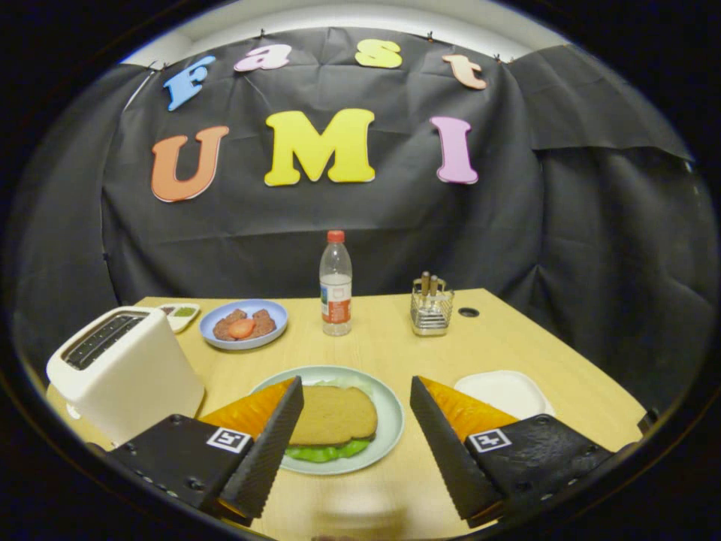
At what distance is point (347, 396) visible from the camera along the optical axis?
9.19 inches

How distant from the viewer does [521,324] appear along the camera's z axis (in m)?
0.48

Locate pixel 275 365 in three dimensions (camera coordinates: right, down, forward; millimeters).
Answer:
(-148, 187, 369)

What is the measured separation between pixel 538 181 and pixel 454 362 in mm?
924

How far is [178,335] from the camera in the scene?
0.41m

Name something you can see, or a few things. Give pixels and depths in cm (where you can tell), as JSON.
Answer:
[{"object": "water bottle", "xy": [336, 284]}, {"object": "pale green plate", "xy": [392, 424], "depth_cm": 22.8}, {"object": "leafy greens", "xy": [327, 451], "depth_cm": 16.8}, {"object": "white toaster", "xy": [122, 372]}, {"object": "counter", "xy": [396, 353], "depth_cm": 42.3}, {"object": "wire utensil holder", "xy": [431, 306]}]

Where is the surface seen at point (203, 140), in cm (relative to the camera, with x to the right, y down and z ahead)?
(-56.5, -53.5, 59.5)

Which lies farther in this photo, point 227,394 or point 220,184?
point 220,184

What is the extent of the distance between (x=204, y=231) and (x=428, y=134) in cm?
86.4

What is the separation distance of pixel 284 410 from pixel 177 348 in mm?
232

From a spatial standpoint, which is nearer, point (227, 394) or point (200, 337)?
point (227, 394)

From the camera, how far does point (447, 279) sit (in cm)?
88.8

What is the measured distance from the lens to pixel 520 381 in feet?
0.91

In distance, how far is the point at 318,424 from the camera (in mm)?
190

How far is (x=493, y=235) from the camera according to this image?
84.6 cm

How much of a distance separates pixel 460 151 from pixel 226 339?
0.96 m

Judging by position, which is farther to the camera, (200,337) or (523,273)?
(523,273)

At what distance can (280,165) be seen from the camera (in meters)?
0.69
